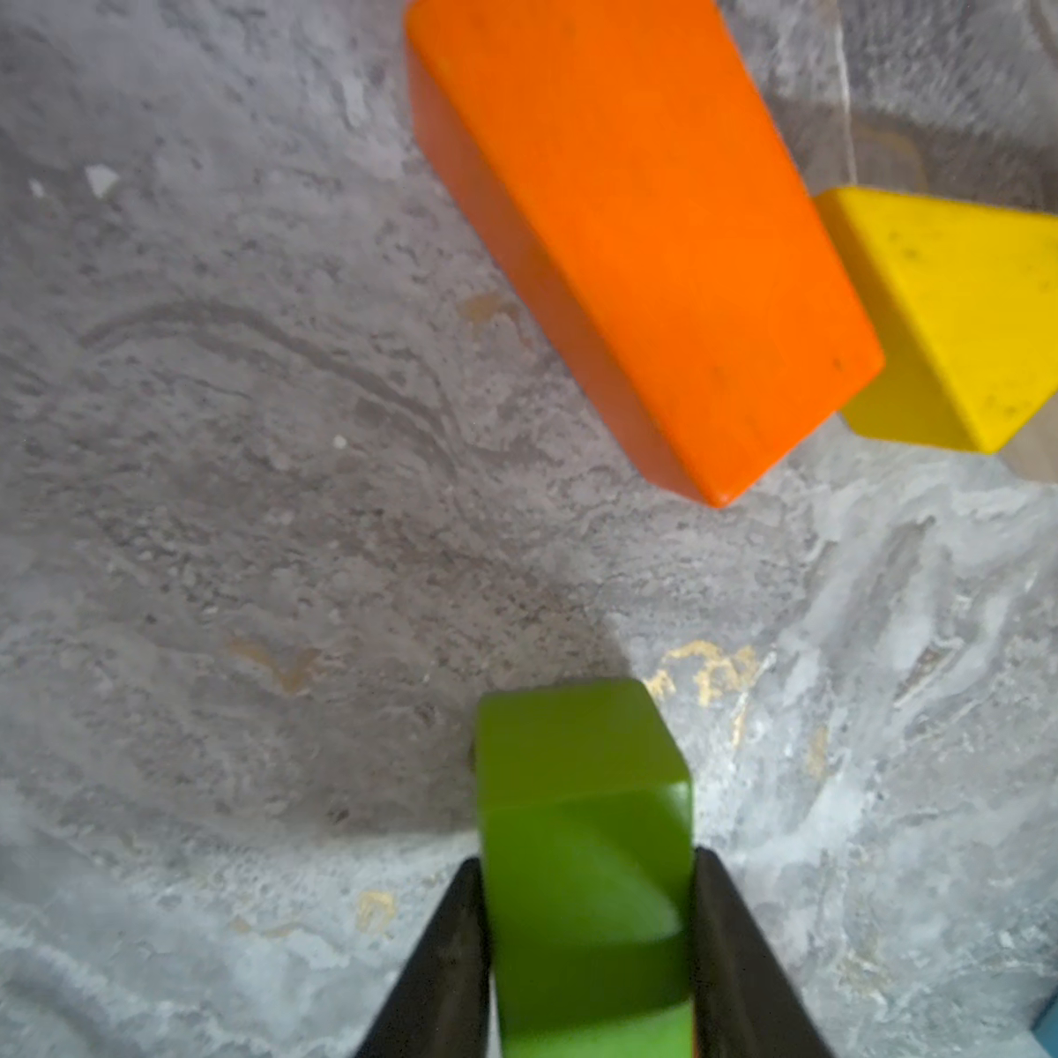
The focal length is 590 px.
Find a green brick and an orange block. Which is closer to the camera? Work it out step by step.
Green brick: at (583, 780), depth ≈ 8.1 cm
Orange block: at (595, 130), depth ≈ 6.1 cm
Compare the depths: 6.1 < 8.1
Closer: orange block
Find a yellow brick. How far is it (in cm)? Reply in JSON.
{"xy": [994, 292], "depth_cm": 7.5}
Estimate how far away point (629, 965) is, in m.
0.083
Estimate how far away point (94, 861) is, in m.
0.094
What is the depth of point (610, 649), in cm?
10.5
